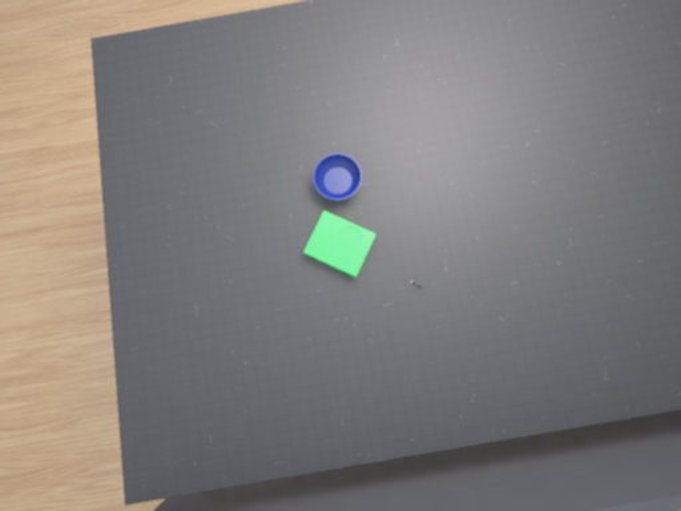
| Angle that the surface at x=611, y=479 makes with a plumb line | 0 deg |
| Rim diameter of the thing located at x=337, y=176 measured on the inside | 10.0 cm |
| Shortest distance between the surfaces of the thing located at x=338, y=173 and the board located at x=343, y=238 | 2.8 cm |
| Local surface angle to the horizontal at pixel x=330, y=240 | 0 deg |
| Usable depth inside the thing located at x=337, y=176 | 2.6 cm |
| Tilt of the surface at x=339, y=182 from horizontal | 0 deg |
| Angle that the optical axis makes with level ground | 80 deg |
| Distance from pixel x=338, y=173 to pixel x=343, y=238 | 15.3 cm |
